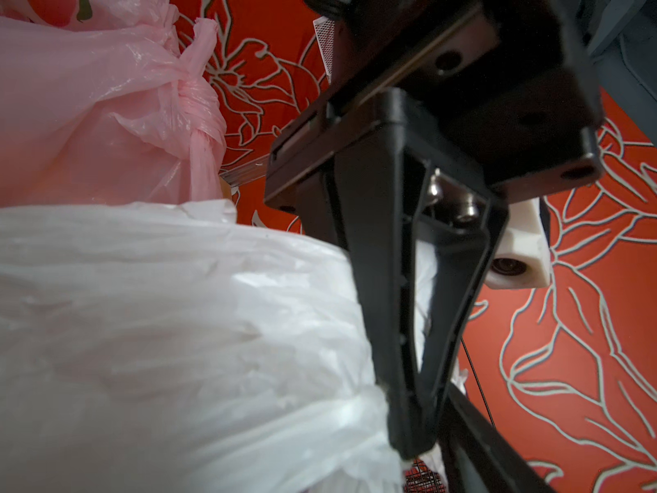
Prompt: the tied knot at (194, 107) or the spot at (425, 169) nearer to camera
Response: The spot at (425, 169).

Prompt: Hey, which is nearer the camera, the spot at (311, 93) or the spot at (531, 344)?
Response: The spot at (531, 344).

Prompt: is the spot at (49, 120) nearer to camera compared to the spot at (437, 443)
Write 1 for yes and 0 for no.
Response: 0

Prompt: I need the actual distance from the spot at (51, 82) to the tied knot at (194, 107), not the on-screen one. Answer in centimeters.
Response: 9.8 cm.

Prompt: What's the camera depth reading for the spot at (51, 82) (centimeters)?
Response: 21.8 cm.

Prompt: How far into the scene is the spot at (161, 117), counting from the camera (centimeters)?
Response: 24.8 cm.

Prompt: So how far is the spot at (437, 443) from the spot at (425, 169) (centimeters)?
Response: 7.7 cm.

